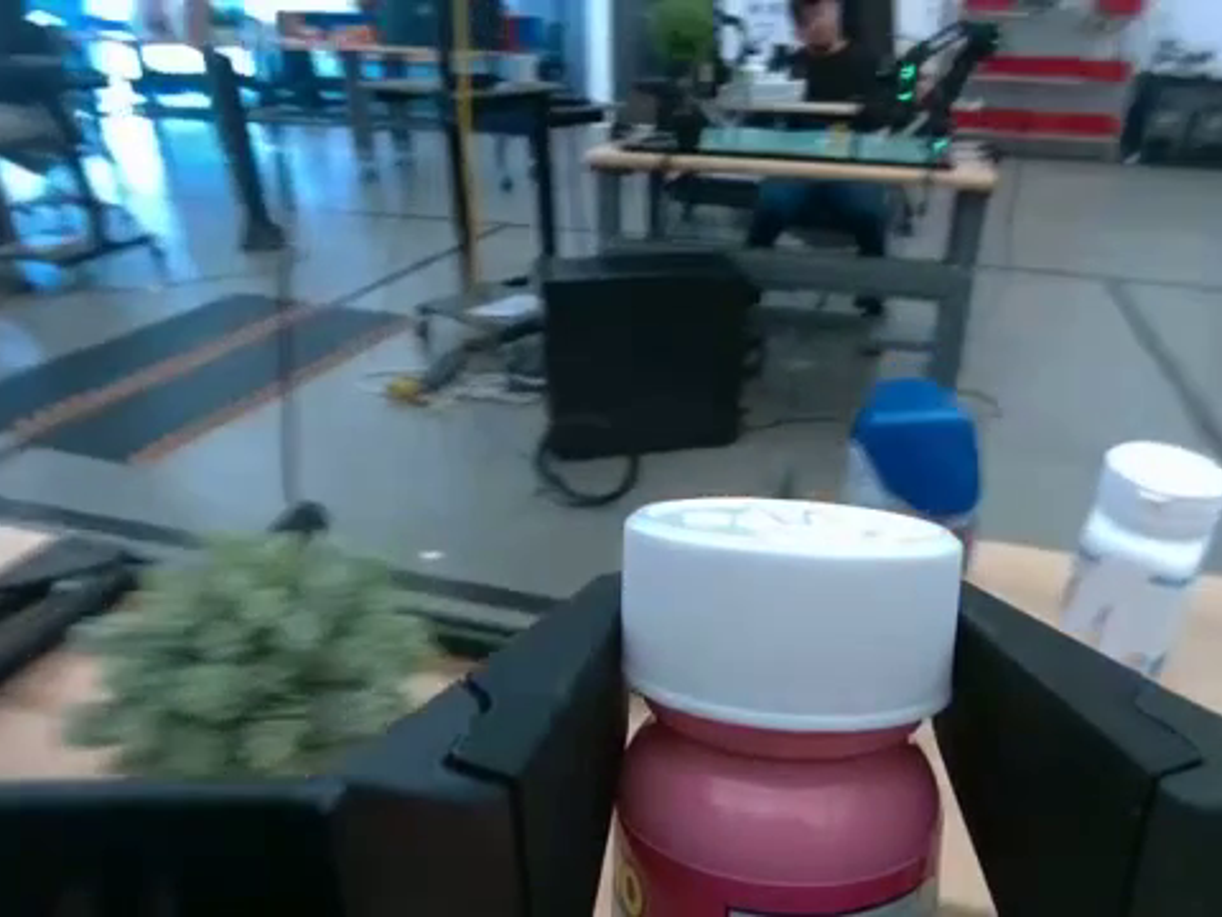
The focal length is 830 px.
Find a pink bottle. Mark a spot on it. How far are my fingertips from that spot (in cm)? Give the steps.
Where the fingertips would meet: pixel (784, 603), depth ≈ 10.9 cm
Pink bottle: pixel (790, 597), depth ≈ 7.9 cm
Forward = object depth − fingertip depth = 7.9 − 10.9 = -3.0 cm
Right of the fingertips ≈ -0.2 cm
Down from the fingertips ≈ -0.6 cm
Straight-line distance = √(forward² + right² + down²) = √((-3.0)² + (-0.2)² + (-0.6)²) = 3.1 cm
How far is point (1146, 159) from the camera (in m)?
5.25
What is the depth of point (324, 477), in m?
2.38
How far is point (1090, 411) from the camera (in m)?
2.78
